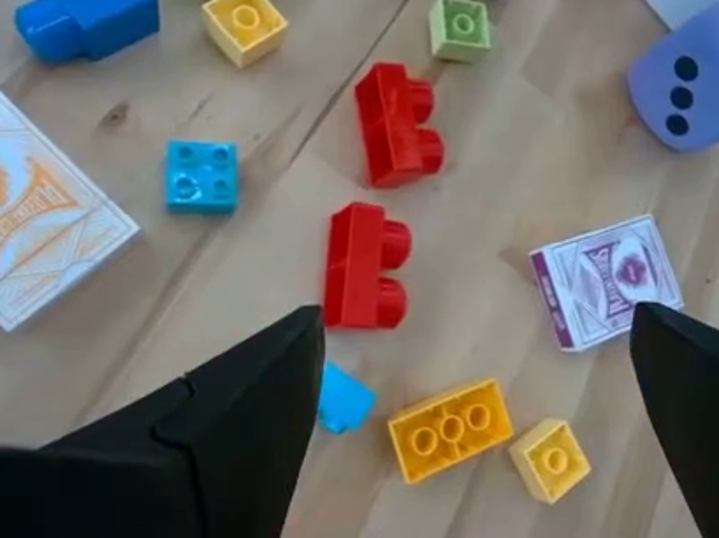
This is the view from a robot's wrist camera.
- larger camera distance the purple-backed picture card @ (607, 278) or the yellow three-stud brick @ (452, 429): purple-backed picture card
- est. length of the yellow three-stud brick @ (452, 429) (centimetres): 6.4
- object width the purple-backed picture card @ (607, 278) (centimetres): 6.5
- the yellow three-stud brick @ (452, 429) width (real) (centimetres): 3.7
